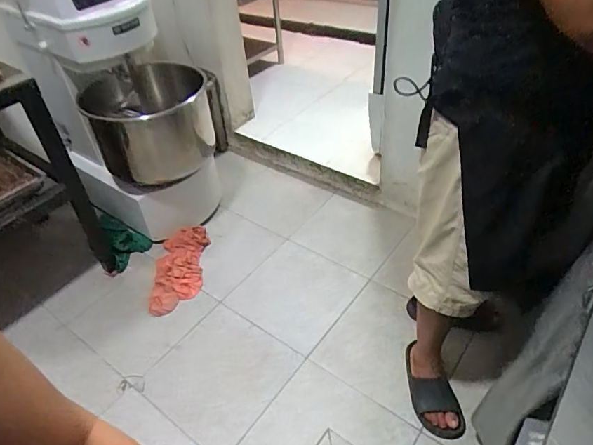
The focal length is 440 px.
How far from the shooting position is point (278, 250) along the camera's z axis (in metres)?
1.819

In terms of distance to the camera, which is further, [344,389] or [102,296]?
[102,296]

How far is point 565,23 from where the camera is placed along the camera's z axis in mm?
670

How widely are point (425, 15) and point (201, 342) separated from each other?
125.2 cm

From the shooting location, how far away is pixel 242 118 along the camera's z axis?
7.407 feet

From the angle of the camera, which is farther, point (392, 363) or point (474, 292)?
point (392, 363)

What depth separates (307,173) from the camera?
2.109 m

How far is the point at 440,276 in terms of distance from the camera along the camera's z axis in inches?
40.81

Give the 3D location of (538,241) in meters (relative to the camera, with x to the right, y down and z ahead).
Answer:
(0.505, 0.039, 0.923)

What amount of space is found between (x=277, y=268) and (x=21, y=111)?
1033 mm

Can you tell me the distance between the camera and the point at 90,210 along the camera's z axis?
70.91 inches

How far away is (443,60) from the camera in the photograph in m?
0.836

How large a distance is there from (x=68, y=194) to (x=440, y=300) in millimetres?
1438

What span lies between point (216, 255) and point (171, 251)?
19.3 cm

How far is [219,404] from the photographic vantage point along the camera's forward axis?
1.364 metres

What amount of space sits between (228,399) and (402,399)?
529 millimetres

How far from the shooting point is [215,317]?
1572mm

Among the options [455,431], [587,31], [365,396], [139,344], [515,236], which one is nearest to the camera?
[587,31]

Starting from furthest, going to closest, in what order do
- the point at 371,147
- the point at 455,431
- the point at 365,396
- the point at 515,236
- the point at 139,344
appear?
the point at 371,147
the point at 139,344
the point at 365,396
the point at 455,431
the point at 515,236

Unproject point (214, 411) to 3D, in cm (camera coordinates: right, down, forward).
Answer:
(-25.0, 57.7, 135.0)

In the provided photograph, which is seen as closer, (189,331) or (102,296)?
(189,331)

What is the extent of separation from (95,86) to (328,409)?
1468 millimetres

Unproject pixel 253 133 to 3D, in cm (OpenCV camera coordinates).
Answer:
(-21.1, -44.2, 218.9)
